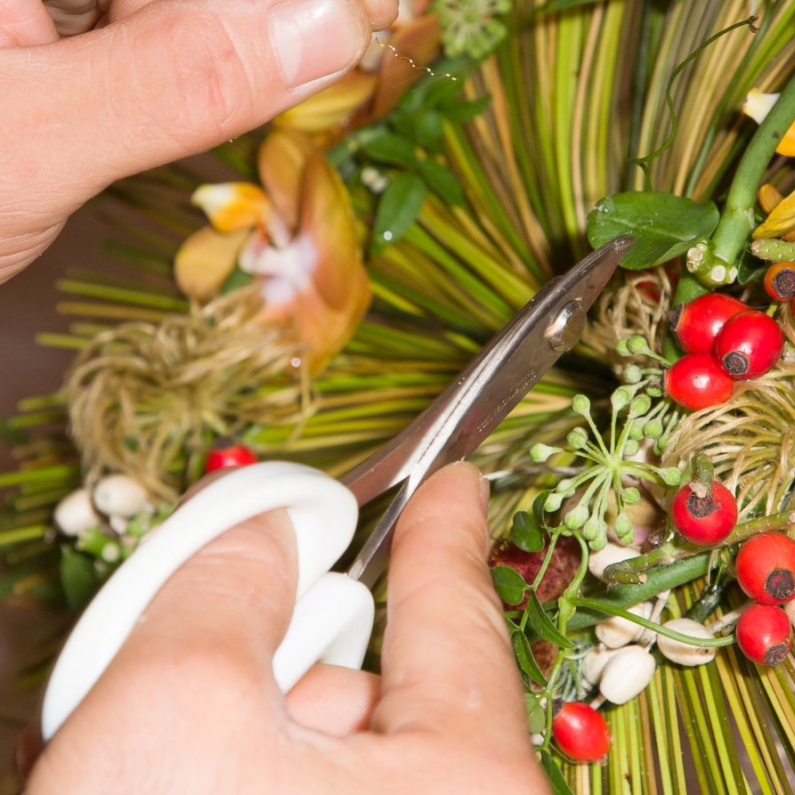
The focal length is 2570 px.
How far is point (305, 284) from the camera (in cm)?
51.9
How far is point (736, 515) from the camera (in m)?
0.455
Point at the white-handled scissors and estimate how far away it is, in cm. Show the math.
Position in the image: (333, 502)
Endpoints: (42, 717), (629, 243)
Span in the image = sqrt((629 - 42)**2 + (717 - 243)**2) = 754 px
Actual span ~ 13.2 cm
Distance from the camera = focal length * actual span / span in the image = 2570 * 13.2 / 754 = 45.0 cm
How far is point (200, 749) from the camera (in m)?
0.414
